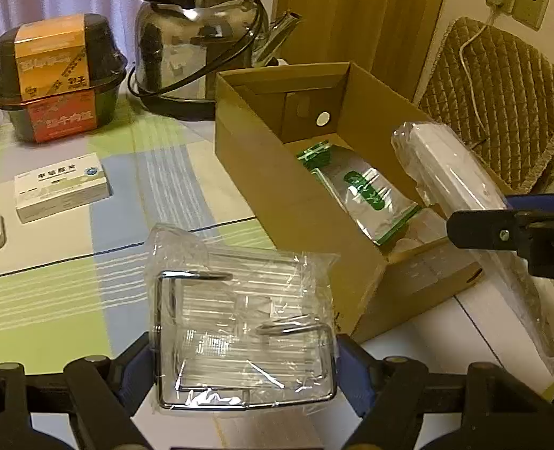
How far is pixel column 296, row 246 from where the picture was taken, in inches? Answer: 15.7 inches or so.
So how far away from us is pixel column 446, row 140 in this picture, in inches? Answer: It's about 8.4 inches away.
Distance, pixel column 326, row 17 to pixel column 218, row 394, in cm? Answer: Somewhere around 88.9 centimeters.
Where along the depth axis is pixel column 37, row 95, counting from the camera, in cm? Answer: The camera is 45.9 centimeters from pixel column 37, row 95.
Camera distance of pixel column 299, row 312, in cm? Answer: Looks like 14.7 centimeters.
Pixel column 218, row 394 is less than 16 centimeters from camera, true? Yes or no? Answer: Yes
